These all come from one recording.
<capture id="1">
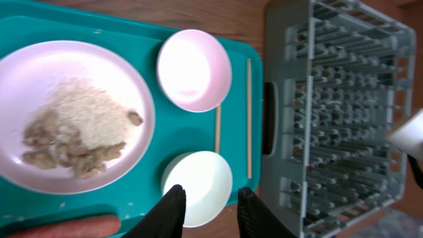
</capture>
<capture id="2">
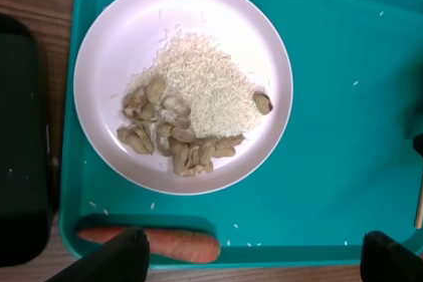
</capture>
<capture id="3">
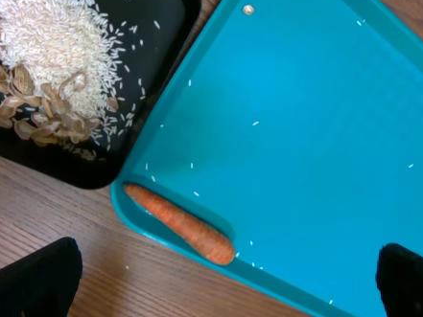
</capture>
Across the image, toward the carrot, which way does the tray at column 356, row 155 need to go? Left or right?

left

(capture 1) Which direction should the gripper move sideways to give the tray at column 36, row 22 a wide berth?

right

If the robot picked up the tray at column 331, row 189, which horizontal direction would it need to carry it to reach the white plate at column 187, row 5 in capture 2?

left

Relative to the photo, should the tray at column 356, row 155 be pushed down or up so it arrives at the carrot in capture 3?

down

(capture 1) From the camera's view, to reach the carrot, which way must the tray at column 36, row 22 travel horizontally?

right

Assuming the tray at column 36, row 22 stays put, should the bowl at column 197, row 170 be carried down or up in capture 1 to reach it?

up

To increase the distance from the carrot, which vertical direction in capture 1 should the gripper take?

up

